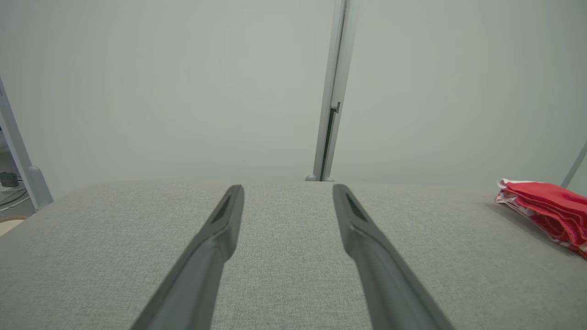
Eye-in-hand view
- What's the camera depth reading for pixel (x=219, y=36)? Report lengths in m. Number only.
= 0.639
- Tell me the distance between the camera and pixel (x=523, y=122). Report lengths in m. Number only.
= 0.800
- i need the depth for pixel (x=357, y=240)
Report lengths in m. Number only.
= 0.079
